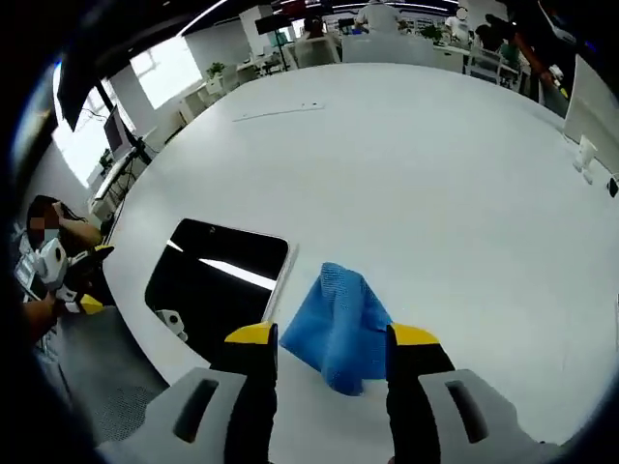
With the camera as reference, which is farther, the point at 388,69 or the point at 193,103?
the point at 193,103

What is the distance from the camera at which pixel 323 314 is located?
0.17 m

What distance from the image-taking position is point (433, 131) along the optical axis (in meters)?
0.29

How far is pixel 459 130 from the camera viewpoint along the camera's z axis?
28.5cm

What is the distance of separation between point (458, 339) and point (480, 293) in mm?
51

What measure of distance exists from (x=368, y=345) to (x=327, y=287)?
6.0 cm

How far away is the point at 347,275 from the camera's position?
6.06 inches

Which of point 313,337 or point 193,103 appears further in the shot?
point 193,103

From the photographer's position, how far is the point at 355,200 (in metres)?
0.23

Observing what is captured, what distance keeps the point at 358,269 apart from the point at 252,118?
0.50 meters

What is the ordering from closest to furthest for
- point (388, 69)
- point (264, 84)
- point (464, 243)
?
1. point (464, 243)
2. point (388, 69)
3. point (264, 84)

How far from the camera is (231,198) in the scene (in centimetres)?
28.4

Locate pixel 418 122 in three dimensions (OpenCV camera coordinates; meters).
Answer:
(0.191, -0.217, 0.316)

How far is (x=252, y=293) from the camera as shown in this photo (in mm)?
190

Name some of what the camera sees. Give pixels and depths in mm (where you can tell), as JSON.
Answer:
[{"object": "mirror", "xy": [215, 285]}, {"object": "blue cloth", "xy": [337, 324], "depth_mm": 141}, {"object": "white table", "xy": [435, 184], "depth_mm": 226}]

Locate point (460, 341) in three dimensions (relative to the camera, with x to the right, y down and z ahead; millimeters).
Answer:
(123, 93, 127)

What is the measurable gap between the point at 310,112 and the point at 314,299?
0.41 metres

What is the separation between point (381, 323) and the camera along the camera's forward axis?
14.7 centimetres
